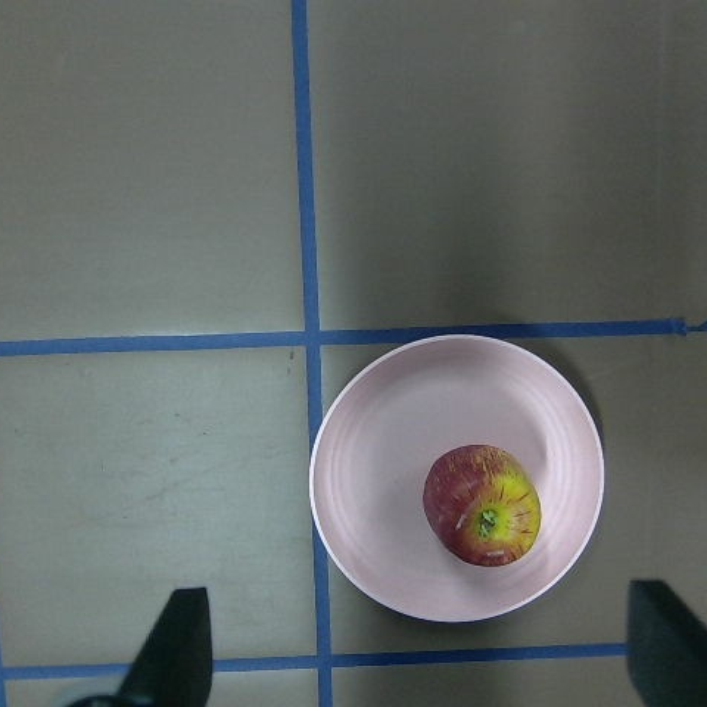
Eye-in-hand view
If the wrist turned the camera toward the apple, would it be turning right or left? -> Right
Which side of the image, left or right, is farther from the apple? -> Left
